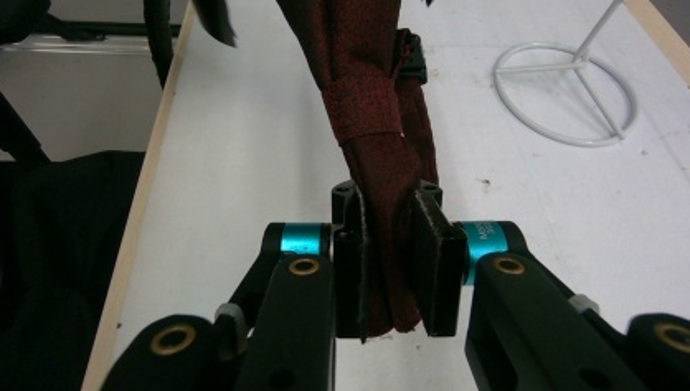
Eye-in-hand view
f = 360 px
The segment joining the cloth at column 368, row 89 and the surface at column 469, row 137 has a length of 0.232 m.
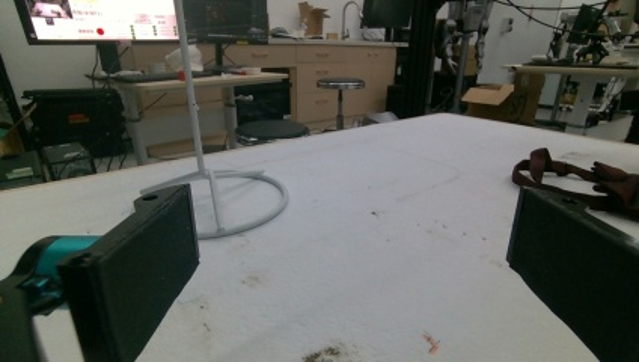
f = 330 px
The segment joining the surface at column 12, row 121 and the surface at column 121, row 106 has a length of 0.646 m.
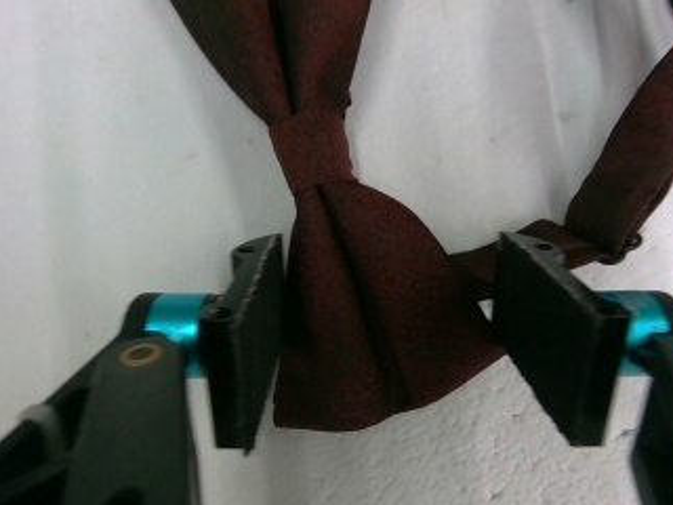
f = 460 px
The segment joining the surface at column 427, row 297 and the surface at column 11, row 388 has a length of 0.103 m.
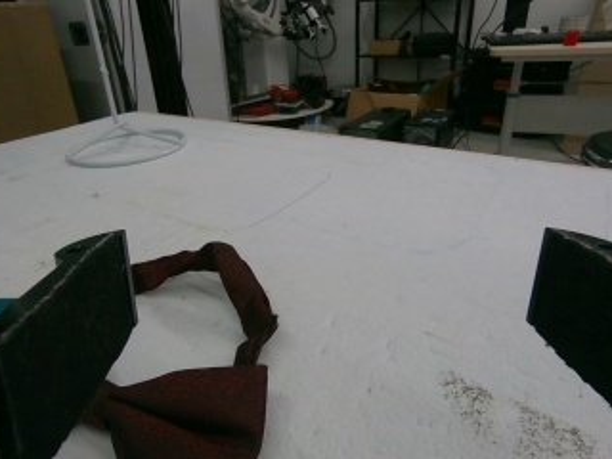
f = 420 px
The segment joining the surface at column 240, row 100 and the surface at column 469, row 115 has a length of 1.553 m.
